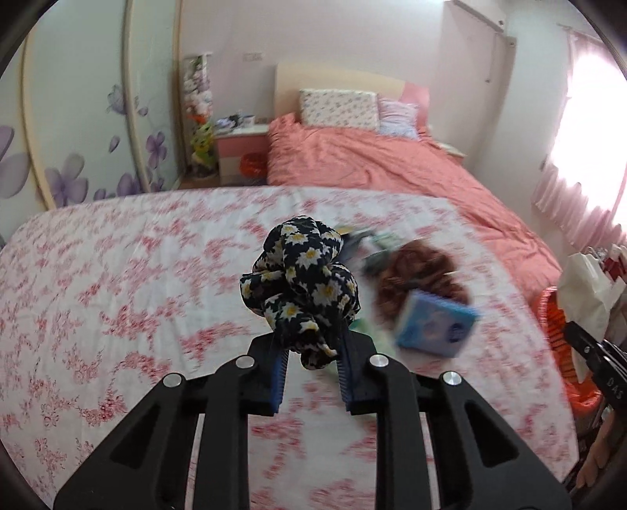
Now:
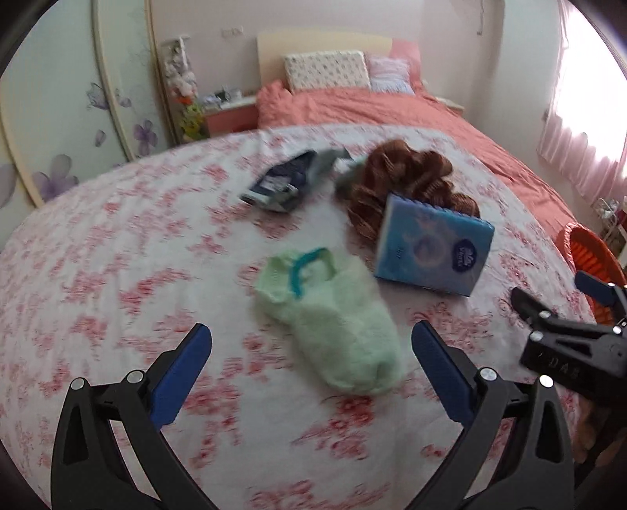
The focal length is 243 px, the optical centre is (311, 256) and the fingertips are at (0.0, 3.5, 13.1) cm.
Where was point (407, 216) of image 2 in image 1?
[422, 308]
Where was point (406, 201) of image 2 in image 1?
[421, 294]
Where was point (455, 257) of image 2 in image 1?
[449, 334]
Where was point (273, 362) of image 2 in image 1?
[326, 401]
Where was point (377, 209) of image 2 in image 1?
[398, 292]
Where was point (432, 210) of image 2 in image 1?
[438, 303]
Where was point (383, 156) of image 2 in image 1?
[407, 258]
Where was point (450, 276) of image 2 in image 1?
[444, 345]
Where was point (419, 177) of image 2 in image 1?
[432, 274]
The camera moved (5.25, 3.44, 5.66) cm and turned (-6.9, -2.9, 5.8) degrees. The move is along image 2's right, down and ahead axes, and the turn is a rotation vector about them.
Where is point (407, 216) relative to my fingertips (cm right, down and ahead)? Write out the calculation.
Same point in image 1: (422, 308)
Lens distortion: too large to triangulate
Depth by eye ≈ 13.2 cm
Right of the camera ≈ 5.6 cm
Down from the camera ≈ -2.3 cm
Offset = (right, down, depth) - fingertips = (5.6, -2.3, 13.2) - (0.0, 3.5, 13.1) = (5.6, -5.8, 0.1) cm
Is that point where the fingertips would close? no
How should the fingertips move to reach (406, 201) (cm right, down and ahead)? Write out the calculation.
Same point in image 1: (421, 294)
Lens distortion: too large to triangulate
Depth by eye ≈ 13.2 cm
Right of the camera ≈ 5.6 cm
Down from the camera ≈ -3.2 cm
Offset = (right, down, depth) - fingertips = (5.6, -3.2, 13.2) - (0.0, 3.5, 13.1) = (5.6, -6.7, 0.1) cm
Is that point where the fingertips would close? no
